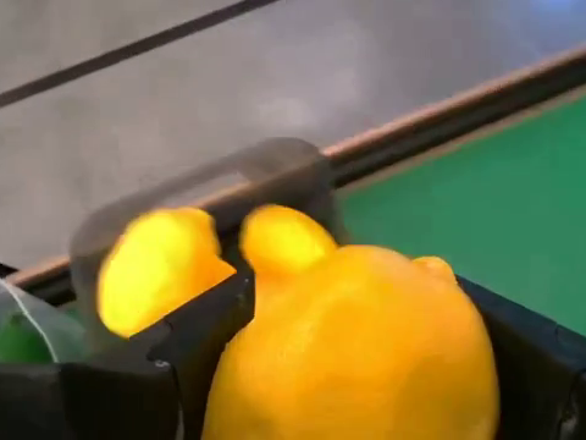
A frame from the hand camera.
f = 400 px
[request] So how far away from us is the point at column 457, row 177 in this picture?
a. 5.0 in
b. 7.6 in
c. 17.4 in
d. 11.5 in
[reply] d.
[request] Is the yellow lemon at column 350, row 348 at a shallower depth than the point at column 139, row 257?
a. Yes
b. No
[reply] a.
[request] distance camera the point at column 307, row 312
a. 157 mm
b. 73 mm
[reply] b.
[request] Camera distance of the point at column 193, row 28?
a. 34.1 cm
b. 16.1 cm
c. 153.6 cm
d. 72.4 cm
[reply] c.
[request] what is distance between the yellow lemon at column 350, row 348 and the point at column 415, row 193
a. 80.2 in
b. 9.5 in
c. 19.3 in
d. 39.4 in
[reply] b.
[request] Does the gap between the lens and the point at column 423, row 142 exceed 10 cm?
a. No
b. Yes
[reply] b.
